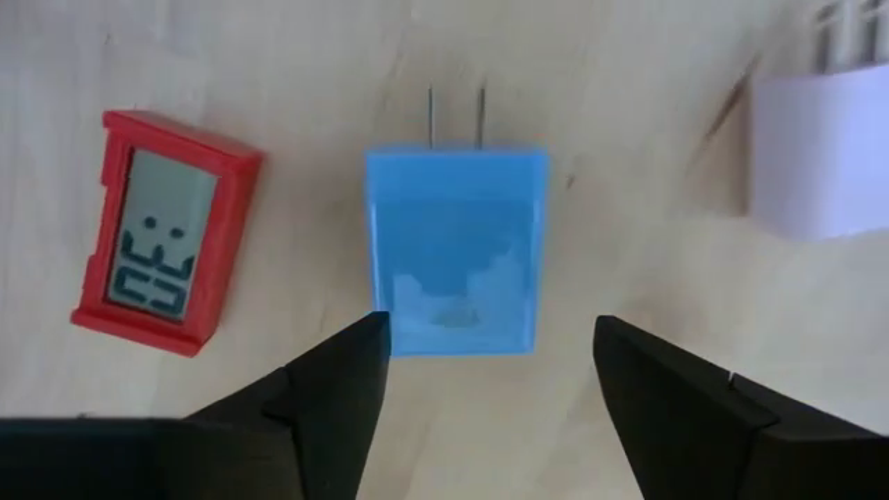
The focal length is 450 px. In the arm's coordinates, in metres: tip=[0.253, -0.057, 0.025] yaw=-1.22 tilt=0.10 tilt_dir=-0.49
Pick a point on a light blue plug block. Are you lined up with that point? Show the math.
Light blue plug block: pixel (456, 250)
Where the gripper would land: (484, 316)
Error right in the image ~ -0.007 m
Error up in the image ~ 0.018 m
Image right, in the arm's axes = (cos(yaw), sin(yaw)) = (cos(-1.22), sin(-1.22)) = (0.344, -0.939)
Image up, in the arm's axes = (-sin(yaw), cos(yaw)) = (0.939, 0.344)
Move = error right * image right + error up * image up = -0.007 * (0.344, -0.939) + 0.018 * (0.939, 0.344) = (0.014, 0.013) m
Goal = tip + move = (0.253, -0.057) + (0.014, 0.013) = (0.267, -0.044) m
Length of the move = sqrt(0.014**2 + 0.013**2) = 0.019 m
Lined up (within 0.02 m)? 0.019 < 0.02, so yes
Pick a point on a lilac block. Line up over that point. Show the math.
Lilac block: pixel (823, 159)
Where the gripper would land: (484, 316)
Error right in the image ~ 0.088 m
Error up in the image ~ 0.040 m
Image right, in the arm's axes = (cos(yaw), sin(yaw)) = (cos(-1.22), sin(-1.22)) = (0.344, -0.939)
Image up, in the arm's axes = (-sin(yaw), cos(yaw)) = (0.939, 0.344)
Move = error right * image right + error up * image up = 0.088 * (0.344, -0.939) + 0.040 * (0.939, 0.344) = (0.068, -0.069) m
Goal = tip + move = (0.253, -0.057) + (0.068, -0.069) = (0.321, -0.126) m
Length of the move = sqrt(0.068**2 + (-0.069)**2) = 0.097 m
Lined up to begin with (within 0.02 m)? 0.097 >= 0.02, so no
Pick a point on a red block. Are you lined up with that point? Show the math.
Red block: pixel (164, 232)
Where the gripper would land: (484, 316)
Error right in the image ~ -0.086 m
Error up in the image ~ 0.021 m
Image right, in the arm's axes = (cos(yaw), sin(yaw)) = (cos(-1.22), sin(-1.22)) = (0.344, -0.939)
Image up, in the arm's axes = (-sin(yaw), cos(yaw)) = (0.939, 0.344)
Move = error right * image right + error up * image up = -0.086 * (0.344, -0.939) + 0.021 * (0.939, 0.344) = (-0.010, 0.088) m
Goal = tip + move = (0.253, -0.057) + (-0.010, 0.088) = (0.243, 0.031) m
Length of the move = sqrt((-0.010)**2 + 0.088**2) = 0.089 m
Lined up (within 0.02 m)? 0.089 >= 0.02, so no
